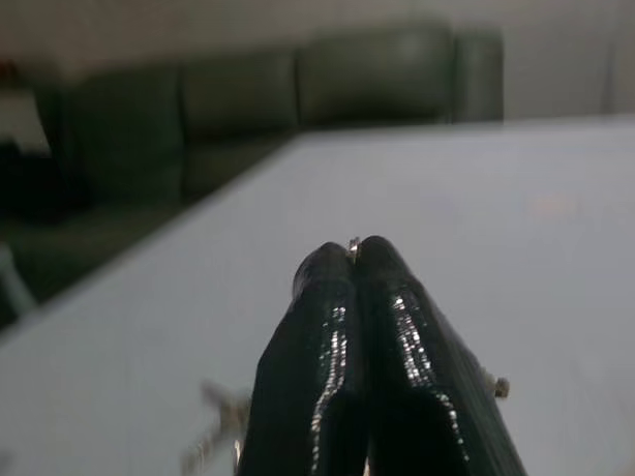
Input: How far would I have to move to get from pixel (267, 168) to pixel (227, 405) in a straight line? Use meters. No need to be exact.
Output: 0.56
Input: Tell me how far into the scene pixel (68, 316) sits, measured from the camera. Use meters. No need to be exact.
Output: 0.30
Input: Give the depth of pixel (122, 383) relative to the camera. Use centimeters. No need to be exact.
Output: 23
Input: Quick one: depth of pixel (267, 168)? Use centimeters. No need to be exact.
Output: 73
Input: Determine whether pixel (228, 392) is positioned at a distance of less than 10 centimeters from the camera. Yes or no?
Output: No.
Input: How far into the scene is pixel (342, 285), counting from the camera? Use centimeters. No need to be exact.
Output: 7
